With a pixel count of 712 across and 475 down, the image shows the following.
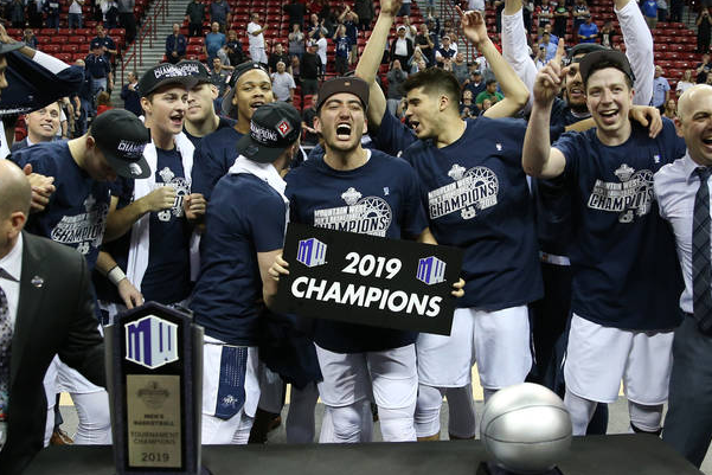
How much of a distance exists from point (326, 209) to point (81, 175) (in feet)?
3.41

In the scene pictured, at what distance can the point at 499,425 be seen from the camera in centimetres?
216

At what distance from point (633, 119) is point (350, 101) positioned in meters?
1.26

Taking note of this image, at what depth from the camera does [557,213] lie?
3.83 m

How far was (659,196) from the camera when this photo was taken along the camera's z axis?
3.58 meters

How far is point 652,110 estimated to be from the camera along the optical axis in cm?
378

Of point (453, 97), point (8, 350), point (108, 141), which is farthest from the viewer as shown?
point (453, 97)

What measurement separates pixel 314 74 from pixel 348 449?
13.8 meters

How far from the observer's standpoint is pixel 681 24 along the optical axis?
2246cm

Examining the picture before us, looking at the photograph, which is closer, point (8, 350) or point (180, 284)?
point (8, 350)

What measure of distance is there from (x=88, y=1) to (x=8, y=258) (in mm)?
21202

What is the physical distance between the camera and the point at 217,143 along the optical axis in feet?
15.4

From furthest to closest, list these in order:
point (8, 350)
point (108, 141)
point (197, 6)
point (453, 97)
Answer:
1. point (197, 6)
2. point (453, 97)
3. point (108, 141)
4. point (8, 350)

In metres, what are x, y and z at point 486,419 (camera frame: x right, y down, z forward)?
(0.33, 0.47, 2.24)

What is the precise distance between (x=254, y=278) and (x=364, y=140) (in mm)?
1931

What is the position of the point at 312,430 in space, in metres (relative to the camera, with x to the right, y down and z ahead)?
(-0.22, 0.95, 4.27)

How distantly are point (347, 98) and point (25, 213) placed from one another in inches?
57.6

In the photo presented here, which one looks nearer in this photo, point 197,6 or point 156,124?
point 156,124

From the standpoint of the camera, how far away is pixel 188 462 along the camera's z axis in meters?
2.15

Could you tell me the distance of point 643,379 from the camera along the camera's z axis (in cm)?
380

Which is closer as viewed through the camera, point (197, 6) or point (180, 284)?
point (180, 284)

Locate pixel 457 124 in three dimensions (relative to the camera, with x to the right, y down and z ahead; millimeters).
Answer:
(466, -515, 4001)

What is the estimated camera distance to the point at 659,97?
1357 centimetres
